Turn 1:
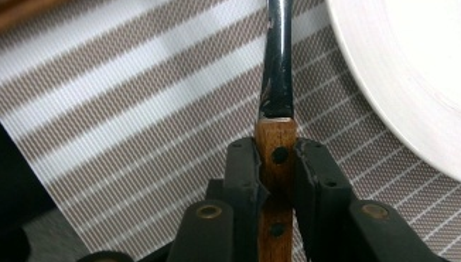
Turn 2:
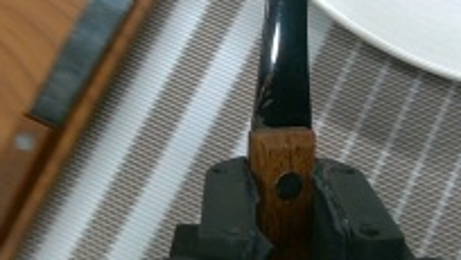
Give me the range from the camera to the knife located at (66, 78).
I'd estimate 6.9 inches.
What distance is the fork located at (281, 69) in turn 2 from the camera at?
Approximately 3.5 inches.
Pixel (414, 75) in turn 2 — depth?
Roughly 7.1 inches.
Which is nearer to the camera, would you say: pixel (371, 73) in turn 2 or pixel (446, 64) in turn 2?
Pixel (446, 64) in turn 2.
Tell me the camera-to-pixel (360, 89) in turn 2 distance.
It's about 7.1 inches away.
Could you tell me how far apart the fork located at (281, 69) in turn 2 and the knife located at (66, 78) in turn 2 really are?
roughly 4.3 inches
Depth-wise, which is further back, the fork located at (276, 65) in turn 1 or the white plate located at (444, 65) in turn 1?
the white plate
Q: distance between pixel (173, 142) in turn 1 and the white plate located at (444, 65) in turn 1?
They're about 5.7 inches apart.
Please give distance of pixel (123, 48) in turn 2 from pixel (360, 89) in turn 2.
Straight line: 3.4 inches.
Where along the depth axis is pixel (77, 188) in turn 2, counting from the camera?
Maybe 6.8 inches.
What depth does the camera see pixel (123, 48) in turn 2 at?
Pixel (123, 48) in turn 2 sits about 6.9 inches away.
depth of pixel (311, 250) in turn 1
Roughly 2.8 inches from the viewpoint.
